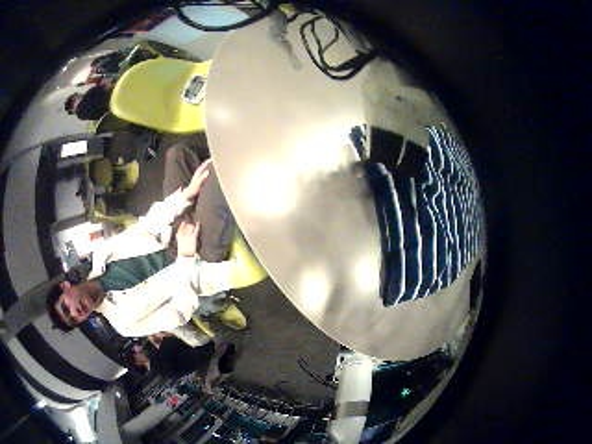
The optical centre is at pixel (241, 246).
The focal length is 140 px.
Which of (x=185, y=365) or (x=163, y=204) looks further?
(x=185, y=365)

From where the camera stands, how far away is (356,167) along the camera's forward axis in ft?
0.37

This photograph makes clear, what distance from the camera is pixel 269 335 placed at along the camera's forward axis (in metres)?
1.39

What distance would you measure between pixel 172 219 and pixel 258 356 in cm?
206.6

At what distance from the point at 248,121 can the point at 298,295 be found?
26.6 centimetres

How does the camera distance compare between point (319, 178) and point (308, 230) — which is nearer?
point (319, 178)

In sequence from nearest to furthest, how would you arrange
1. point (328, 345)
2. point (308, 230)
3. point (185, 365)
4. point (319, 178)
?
point (319, 178) → point (308, 230) → point (185, 365) → point (328, 345)

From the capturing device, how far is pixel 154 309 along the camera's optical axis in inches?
19.54

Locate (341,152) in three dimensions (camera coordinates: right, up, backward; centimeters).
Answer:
(11.3, 10.6, -11.4)

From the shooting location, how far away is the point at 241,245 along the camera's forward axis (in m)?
0.65

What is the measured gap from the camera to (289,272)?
194 millimetres

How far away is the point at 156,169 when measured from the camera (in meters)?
1.47

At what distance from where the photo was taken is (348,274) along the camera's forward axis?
0.15m

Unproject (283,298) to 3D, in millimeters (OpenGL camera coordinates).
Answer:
(376, -462, -1142)

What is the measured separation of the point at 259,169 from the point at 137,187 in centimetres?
256.8

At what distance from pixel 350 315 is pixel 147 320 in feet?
2.21

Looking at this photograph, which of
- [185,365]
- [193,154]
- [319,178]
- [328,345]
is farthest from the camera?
[328,345]

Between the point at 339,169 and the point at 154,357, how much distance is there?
1.45 metres

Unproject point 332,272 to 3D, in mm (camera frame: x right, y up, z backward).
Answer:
(121, -35, -162)

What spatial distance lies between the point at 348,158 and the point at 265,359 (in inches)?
89.03

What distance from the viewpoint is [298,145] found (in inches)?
5.34

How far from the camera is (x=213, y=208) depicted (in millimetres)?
454

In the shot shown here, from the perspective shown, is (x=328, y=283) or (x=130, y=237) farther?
(x=130, y=237)
